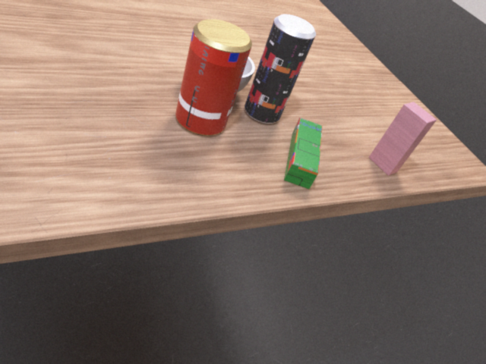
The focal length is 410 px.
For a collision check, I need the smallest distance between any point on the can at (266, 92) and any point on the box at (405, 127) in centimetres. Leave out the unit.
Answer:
14
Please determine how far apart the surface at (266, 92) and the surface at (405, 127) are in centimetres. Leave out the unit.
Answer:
18
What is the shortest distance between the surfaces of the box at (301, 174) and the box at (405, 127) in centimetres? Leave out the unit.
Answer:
8
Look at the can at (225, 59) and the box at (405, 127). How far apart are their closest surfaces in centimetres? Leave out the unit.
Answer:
21
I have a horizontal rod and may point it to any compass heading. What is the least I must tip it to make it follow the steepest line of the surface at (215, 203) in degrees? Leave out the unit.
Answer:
0
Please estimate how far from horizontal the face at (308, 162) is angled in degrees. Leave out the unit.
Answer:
0
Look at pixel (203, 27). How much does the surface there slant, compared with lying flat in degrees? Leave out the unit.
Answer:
0
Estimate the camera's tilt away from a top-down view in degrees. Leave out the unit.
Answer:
48
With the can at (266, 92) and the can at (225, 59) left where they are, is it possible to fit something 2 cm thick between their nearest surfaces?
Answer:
Yep
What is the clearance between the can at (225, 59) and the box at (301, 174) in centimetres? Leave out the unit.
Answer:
9
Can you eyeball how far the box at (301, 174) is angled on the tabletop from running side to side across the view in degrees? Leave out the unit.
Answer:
79
